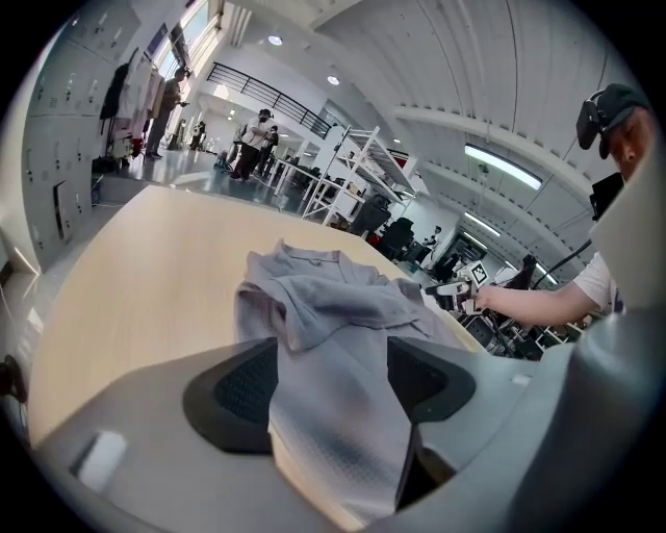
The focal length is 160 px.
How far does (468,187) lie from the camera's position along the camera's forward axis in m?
2.74

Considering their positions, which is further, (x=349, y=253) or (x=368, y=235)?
(x=368, y=235)

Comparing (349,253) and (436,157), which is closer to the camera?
(349,253)

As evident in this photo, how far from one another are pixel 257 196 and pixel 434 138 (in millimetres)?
3581

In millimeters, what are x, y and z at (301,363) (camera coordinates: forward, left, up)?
(145, 31, -104)

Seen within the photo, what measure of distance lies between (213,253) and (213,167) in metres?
4.52

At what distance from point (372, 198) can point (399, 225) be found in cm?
103.8

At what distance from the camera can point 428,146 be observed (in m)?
2.65

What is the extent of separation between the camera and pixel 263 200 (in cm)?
247.7

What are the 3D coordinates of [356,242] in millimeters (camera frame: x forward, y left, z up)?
(818, -132, 116)

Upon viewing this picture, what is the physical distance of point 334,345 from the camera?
180 millimetres

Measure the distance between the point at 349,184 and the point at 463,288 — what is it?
2.16 meters

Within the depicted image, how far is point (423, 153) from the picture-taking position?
3.04 meters

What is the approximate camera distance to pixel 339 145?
2139 mm

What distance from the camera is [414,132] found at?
2.46 m

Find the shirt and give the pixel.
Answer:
(339, 323)

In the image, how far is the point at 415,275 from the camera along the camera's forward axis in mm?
4668

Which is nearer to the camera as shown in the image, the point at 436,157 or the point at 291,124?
the point at 436,157
